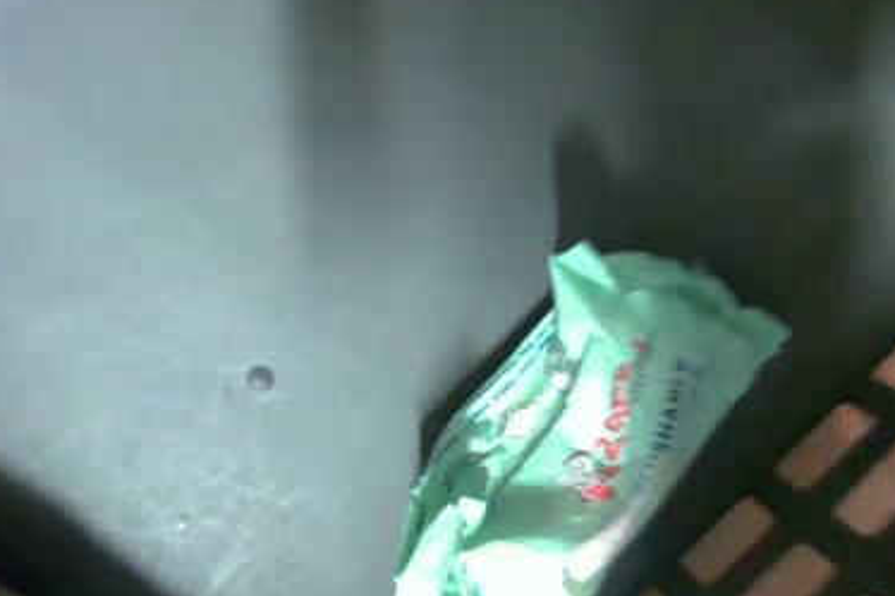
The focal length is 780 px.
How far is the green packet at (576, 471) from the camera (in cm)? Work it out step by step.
Actual size ≈ 5.1 cm
Edges: (477, 396), (643, 521)
Size in pixels = √((643 - 477)² + (521 - 396)²) = 208 px
Distance = focal length · actual size / size in pixels = 780 · 5.1 / 208 = 19.1 cm
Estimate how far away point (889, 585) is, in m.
0.168
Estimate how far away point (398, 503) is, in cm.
21.6
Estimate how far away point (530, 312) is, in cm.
20.6
